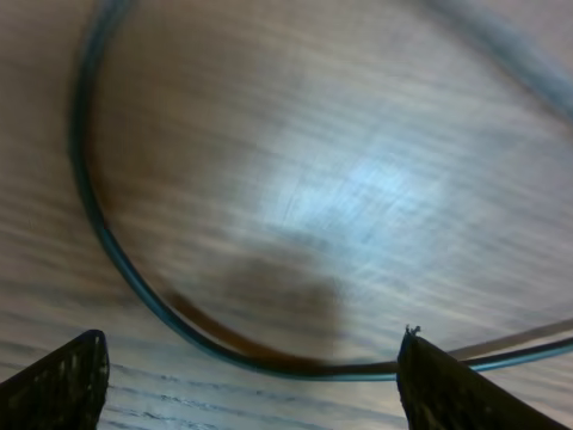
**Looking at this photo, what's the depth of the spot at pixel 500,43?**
Seen from the camera, the spot at pixel 500,43 lies at a depth of 121 mm.

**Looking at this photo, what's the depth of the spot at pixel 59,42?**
Seen from the camera, the spot at pixel 59,42 lies at a depth of 101 mm.

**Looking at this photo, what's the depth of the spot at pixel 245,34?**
Seen from the camera, the spot at pixel 245,34 lies at a depth of 109 mm.

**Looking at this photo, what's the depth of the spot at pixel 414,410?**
Seen from the camera, the spot at pixel 414,410 lies at a depth of 88 mm.

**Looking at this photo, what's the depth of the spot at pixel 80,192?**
Seen from the camera, the spot at pixel 80,192 lies at a depth of 106 mm.

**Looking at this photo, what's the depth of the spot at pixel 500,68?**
Seen from the camera, the spot at pixel 500,68 lies at a depth of 122 mm.

